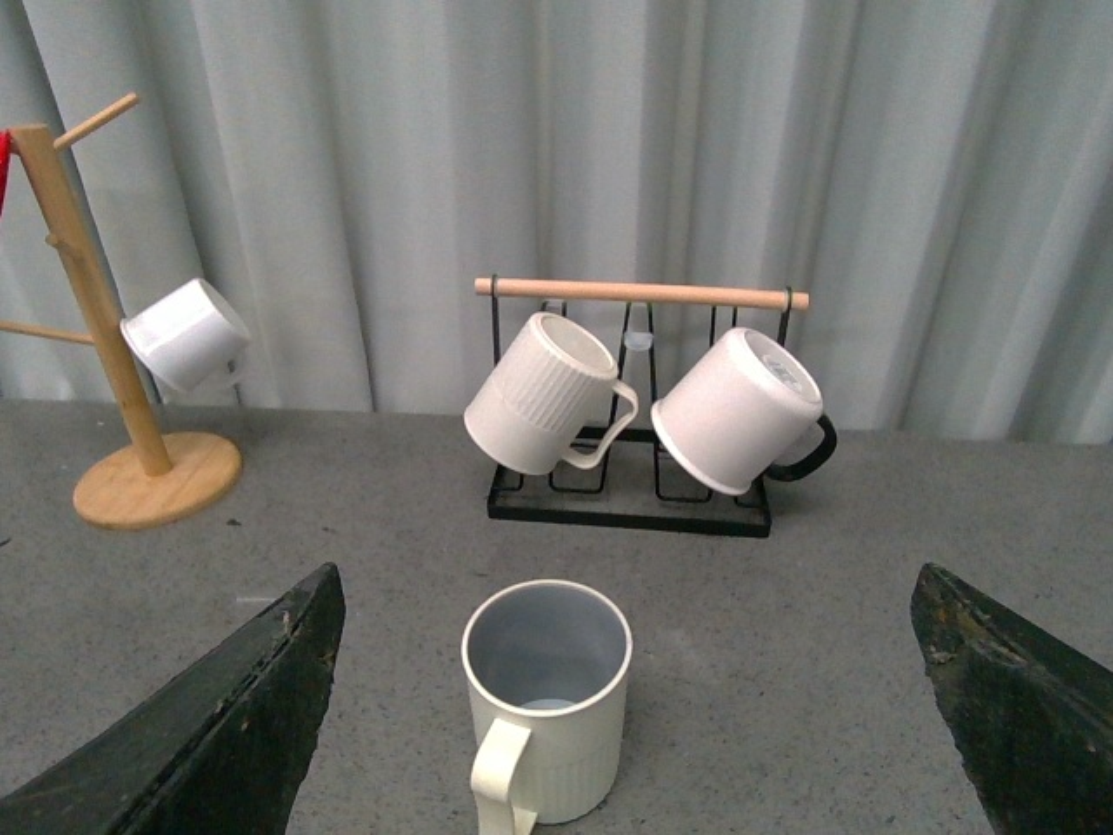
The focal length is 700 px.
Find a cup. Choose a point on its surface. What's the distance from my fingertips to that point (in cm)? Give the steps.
Where the fingertips would meet: pixel (612, 581), depth ≈ 10.0 cm
Cup: pixel (546, 651), depth ≈ 38.9 cm
Forward = object depth - fingertip depth = 38.9 - 10.0 = 28.9 cm
Right of the fingertips ≈ -1.4 cm
Down from the fingertips ≈ 10.4 cm
Total distance = √(forward² + right² + down²) = √(28.9² + (-1.4)² + 10.4²) = 30.7 cm
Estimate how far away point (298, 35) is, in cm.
52.7
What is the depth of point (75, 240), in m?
0.481
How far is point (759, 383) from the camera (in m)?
0.450
